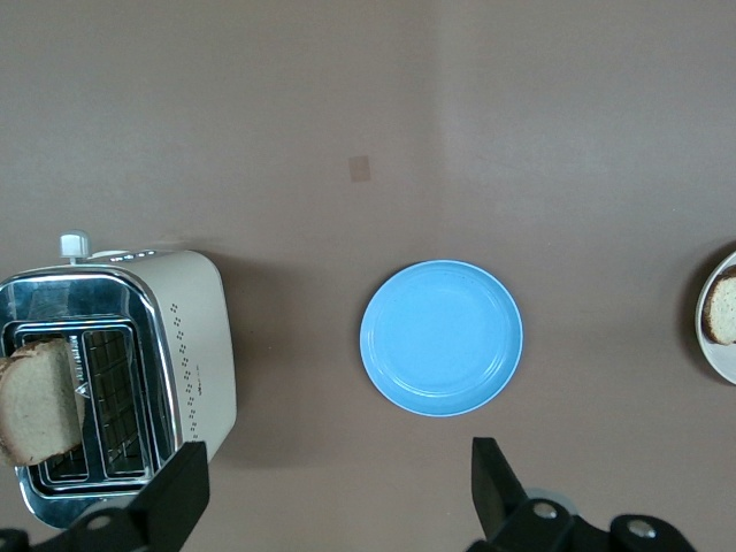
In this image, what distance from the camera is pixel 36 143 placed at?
526 millimetres

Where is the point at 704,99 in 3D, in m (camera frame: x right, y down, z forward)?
(0.388, -0.211, 0.515)

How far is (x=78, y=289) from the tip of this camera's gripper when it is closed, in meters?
0.319

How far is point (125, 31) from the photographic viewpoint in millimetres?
505

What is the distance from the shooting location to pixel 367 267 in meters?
0.550

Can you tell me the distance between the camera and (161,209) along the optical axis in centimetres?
53.9

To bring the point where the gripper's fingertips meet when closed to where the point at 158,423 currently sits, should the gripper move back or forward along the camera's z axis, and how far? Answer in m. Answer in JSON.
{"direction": "forward", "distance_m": 0.232}

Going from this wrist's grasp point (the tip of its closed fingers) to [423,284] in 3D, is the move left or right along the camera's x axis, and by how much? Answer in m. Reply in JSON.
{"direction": "right", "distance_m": 0.074}

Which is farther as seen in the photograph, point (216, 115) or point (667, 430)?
point (667, 430)

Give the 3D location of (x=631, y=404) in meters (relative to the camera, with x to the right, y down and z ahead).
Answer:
(0.340, 0.161, 0.578)

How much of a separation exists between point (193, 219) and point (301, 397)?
262mm

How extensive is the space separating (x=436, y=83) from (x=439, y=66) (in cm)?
1.9

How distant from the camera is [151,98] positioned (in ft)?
1.697

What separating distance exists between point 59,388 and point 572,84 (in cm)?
61.6

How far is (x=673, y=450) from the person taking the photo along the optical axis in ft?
1.928

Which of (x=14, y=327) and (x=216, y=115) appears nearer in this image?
(x=14, y=327)

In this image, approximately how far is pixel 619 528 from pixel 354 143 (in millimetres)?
486

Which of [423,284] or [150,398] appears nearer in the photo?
[150,398]

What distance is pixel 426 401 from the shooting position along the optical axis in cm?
56.4

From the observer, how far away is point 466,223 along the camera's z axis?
541 millimetres

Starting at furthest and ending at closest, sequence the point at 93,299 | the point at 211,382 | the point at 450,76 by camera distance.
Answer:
the point at 450,76 > the point at 211,382 > the point at 93,299

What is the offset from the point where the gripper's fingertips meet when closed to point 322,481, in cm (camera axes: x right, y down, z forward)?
(-5.6, 20.8, 43.4)

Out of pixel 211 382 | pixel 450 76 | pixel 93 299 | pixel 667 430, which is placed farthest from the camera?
pixel 667 430

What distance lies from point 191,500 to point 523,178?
0.499 meters

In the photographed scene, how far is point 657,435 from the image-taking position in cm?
58.4

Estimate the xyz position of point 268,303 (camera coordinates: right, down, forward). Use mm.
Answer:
(-129, 28, 558)

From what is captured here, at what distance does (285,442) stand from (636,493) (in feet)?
1.571
